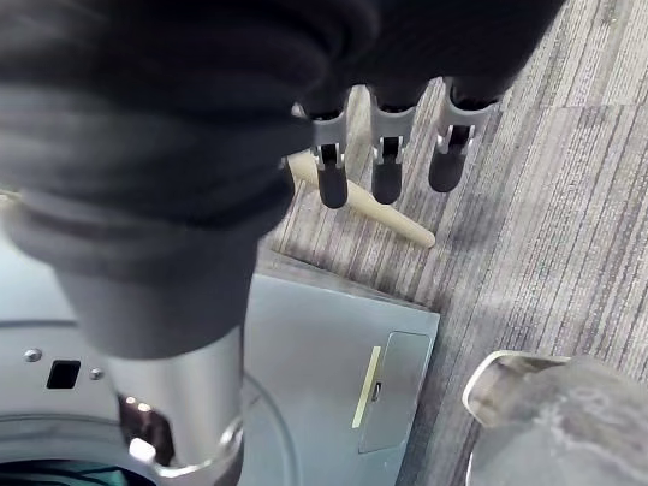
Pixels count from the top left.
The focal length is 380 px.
the depth at point 631,170, in millimeters?
448 mm
For this photo, is point 88,420 or point 629,196 closer to the camera?
point 88,420
300 mm — is point 518,209 closer than that to the camera?
no
Tell me how much more distant point 562,318 is than point 76,414. Answer in millimeters.
205 mm
In this photo, does point 421,379 lie less than 300 mm from the point the shot was taken from?
no
Distance of point 88,420 relative to point 629,196, in millimeters?
572 mm
